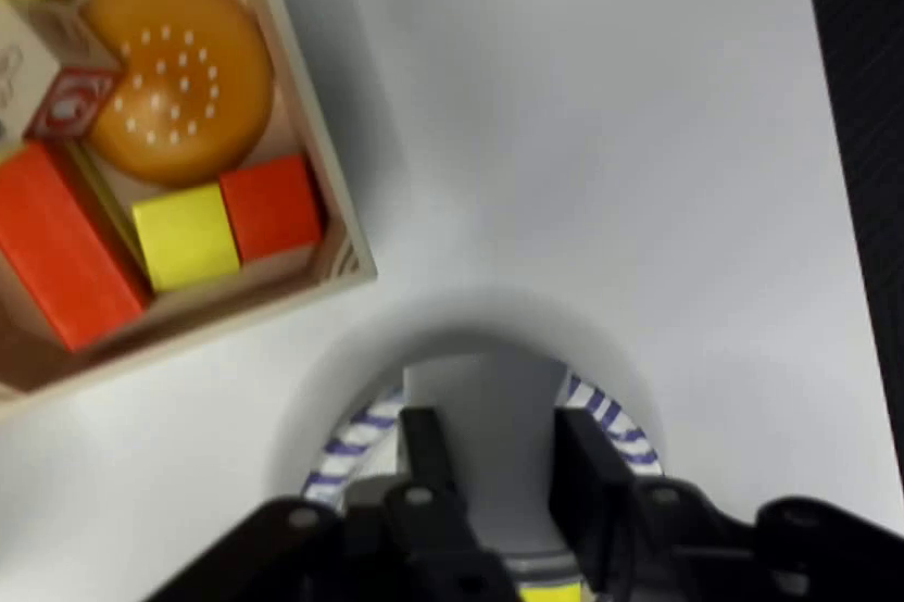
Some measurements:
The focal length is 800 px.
- Estimate the camera's range to the yellow block at <184, 225>. I need it in centimetres.
- 26.4 centimetres
- the yellow block at <184, 225> how wide
I need it in centimetres.
- 3.0 centimetres
